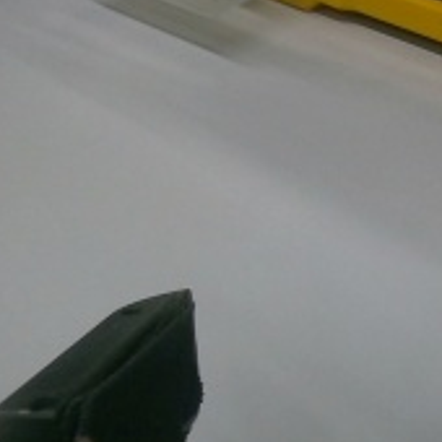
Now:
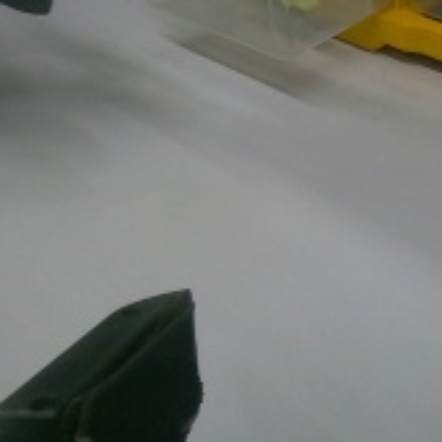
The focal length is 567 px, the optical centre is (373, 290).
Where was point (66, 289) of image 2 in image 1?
out of view
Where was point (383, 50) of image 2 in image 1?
[317, 9]
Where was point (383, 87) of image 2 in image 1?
[317, 45]
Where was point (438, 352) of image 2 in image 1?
[367, 304]
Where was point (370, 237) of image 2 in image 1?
[301, 194]
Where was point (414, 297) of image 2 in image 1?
[345, 252]
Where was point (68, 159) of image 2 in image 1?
out of view
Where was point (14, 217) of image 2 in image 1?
out of view
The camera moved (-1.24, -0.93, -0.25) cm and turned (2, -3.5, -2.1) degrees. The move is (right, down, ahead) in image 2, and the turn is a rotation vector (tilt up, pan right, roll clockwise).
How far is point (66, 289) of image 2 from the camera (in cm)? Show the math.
Match in image 1: out of view, so can't triangulate
Depth by eye ≈ 20.6 cm
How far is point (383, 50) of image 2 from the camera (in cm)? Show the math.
Match in image 1: (317, 9)
Lens distortion: small
Corrected for the turn = (317, 9) rotated by (-2, 3.5, 2.1) degrees = (362, 33)
Parallax in x = 362 - 383 = -21 px
Pixels from centre = 362 - 373 = -11 px
Depth = (focal length × move right - pixels from centre × move ahead) / parallax = (567 × (-1.24) - (-11) × (-0.25)) / (-21) = (-703.08 - 2.75) / (-21) = -705.83 / (-21) = 33.6 cm
